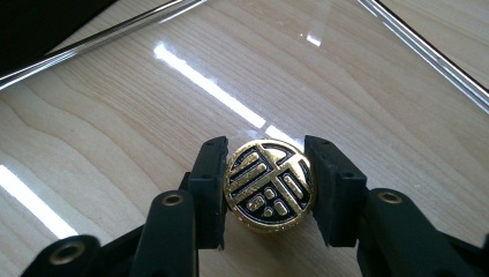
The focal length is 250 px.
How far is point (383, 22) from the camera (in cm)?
15.2
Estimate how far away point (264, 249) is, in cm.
10.6
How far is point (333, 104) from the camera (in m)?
0.13
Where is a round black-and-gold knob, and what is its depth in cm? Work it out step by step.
Pixel: (269, 191)
Edge pixels: (270, 140), (270, 231)
Span in pixels = 231 − 140 = 91 px
Physical span ≈ 3.0 cm
Depth = focal length × physical span / span in pixels = 250 × 3.0 / 91 = 8.2 cm
